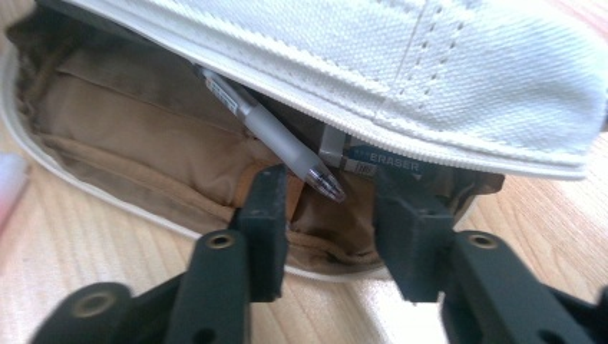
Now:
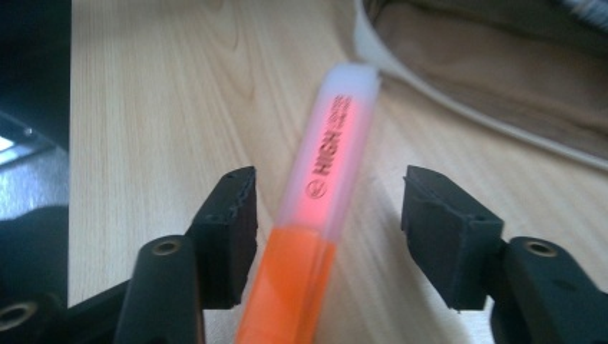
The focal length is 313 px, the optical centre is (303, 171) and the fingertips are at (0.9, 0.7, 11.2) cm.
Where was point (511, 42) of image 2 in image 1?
[158, 117]
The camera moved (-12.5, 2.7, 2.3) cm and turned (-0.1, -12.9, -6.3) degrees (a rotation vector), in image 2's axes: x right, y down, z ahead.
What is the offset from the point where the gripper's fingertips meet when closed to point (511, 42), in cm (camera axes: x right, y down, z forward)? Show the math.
In image 1: (158, 117)
Lens distortion: small
Without the rotation = (158, 117) rotated by (0.1, 12.9, 6.3) degrees = (243, 109)
Parallax in x = 243 - 511 = -268 px
Pixels from centre = 243 - 303 = -60 px
Depth = (focal length * move right - pixels from centre * move ahead) / parallax = (313 * (-12.5) - (-60) * 2.3) / (-268) = (-3912.5 - (-138)) / (-268) = -3774.5 / (-268) = 14.1 cm
Right of the camera ≈ 9.5 cm
Down from the camera ≈ -5.9 cm
From the fingertips = (right, down, depth) - fingertips = (9.5, -5.9, 14.1) - (0.9, 0.7, 11.2) = (8.6, -6.6, 2.9) cm
Would the fingertips close on that exact spot? no
